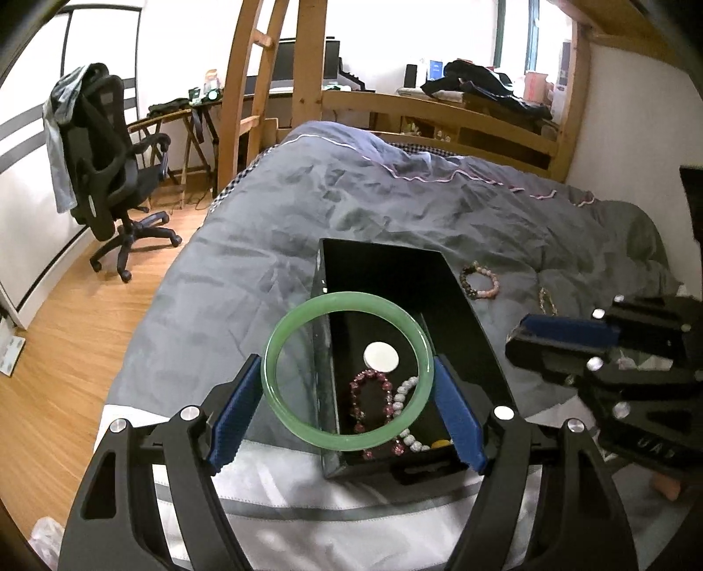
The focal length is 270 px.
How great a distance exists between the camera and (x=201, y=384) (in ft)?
0.48

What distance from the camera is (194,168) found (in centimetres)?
181.4

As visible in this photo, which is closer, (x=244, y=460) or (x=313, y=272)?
(x=244, y=460)

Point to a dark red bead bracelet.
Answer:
(371,395)

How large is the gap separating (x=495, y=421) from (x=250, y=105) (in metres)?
2.04

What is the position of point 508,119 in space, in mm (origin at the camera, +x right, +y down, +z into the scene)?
(640, -698, 787)

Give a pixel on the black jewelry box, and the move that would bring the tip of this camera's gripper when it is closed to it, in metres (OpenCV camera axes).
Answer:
(396, 264), offset (0.043, -0.061, 0.114)

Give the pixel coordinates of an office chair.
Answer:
(106, 176)

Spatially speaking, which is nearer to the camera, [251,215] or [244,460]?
[244,460]

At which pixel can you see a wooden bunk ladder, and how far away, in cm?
(264,88), 63.8 cm

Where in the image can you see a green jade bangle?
[281, 338]

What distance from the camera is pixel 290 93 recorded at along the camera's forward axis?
4.241 feet

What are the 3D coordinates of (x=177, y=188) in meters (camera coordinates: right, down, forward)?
(-1.389, -0.841, 1.752)

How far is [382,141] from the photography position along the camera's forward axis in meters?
0.57

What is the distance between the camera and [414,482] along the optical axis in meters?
0.12

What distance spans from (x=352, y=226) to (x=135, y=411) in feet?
0.99

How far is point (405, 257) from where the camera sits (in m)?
0.24

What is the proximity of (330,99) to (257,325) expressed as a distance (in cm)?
84.8

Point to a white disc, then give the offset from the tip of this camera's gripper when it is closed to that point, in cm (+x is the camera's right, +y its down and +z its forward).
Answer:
[381,357], offset (2.7, 2.0, 9.3)

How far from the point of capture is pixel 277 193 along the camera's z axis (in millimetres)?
316

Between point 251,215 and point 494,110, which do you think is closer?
point 251,215

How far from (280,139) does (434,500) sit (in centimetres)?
99.8

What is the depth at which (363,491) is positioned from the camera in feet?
0.45
